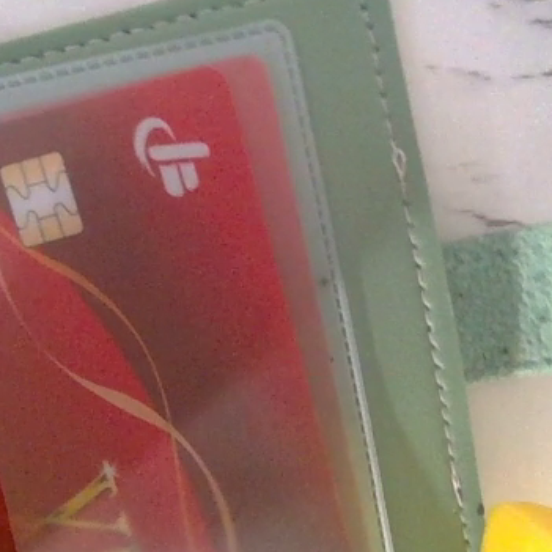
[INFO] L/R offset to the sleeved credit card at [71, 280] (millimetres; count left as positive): 20
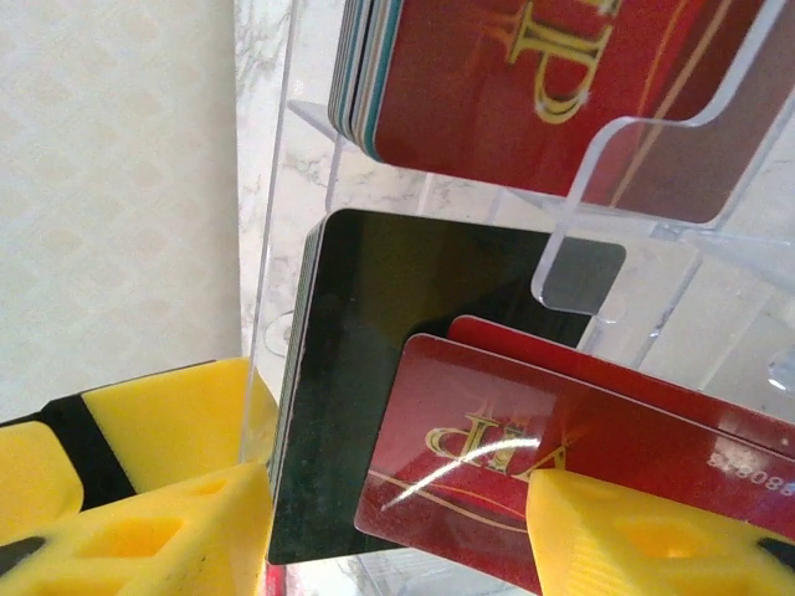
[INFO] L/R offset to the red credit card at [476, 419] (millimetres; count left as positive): -13
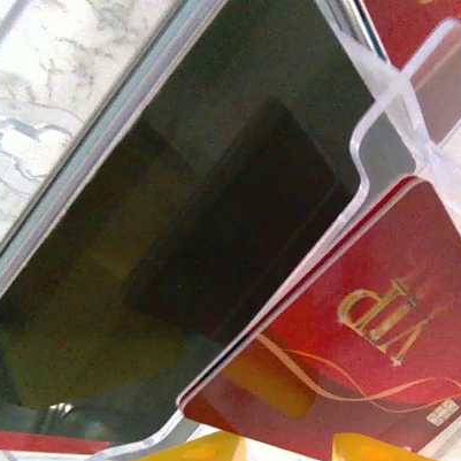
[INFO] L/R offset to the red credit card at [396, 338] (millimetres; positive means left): -20
